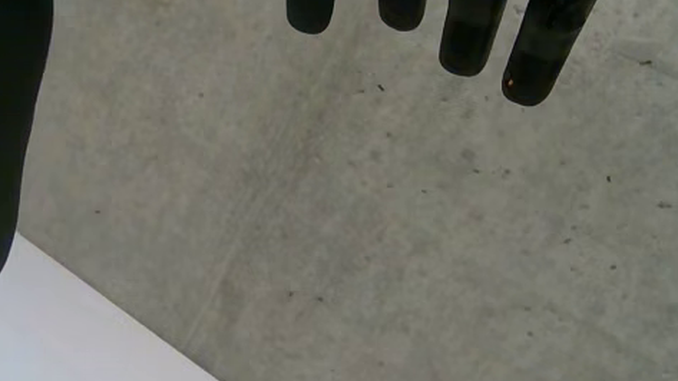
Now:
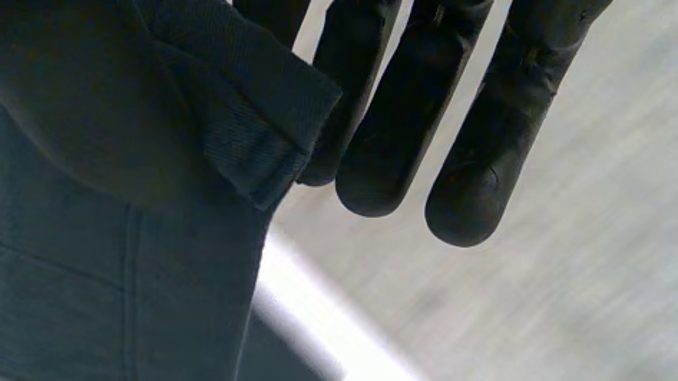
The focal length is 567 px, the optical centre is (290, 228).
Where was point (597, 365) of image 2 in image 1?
out of view
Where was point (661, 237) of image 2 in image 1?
[500, 312]
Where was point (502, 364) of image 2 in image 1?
out of view
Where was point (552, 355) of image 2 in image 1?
out of view
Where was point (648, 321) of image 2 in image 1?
out of view
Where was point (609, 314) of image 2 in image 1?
out of view
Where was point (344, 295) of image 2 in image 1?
out of view
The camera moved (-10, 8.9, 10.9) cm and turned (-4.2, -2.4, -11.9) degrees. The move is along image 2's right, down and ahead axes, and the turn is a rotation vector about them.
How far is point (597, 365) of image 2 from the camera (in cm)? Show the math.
In image 1: out of view, so can't triangulate
Estimated depth ~ 53.7 cm
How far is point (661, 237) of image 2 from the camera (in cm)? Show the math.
In image 1: (500, 312)
Lens distortion: small
Without the rotation = (500, 312) rotated by (4.2, 2.4, 11.9) degrees = (507, 315)
Parallax in x = 507 - 661 = -154 px
Pixels from centre = 507 - 290 = 217 px
Depth = (focal length * move right - pixels from centre * move ahead) / parallax = (567 * (-10) - 217 * 10.9) / (-154) = (-5670 - 2365.3) / (-154) = -8035.3 / (-154) = 52.2 cm
